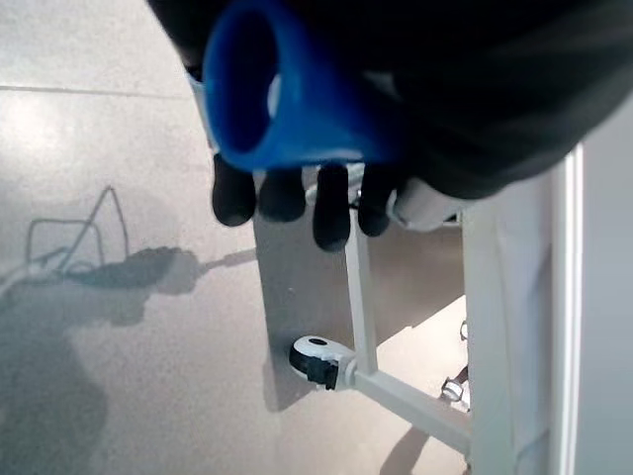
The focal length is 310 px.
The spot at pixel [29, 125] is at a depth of 394mm.
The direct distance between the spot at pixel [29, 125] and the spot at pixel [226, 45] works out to 497mm.
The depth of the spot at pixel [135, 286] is 472mm.
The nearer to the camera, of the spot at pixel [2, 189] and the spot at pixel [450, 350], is the spot at pixel [2, 189].
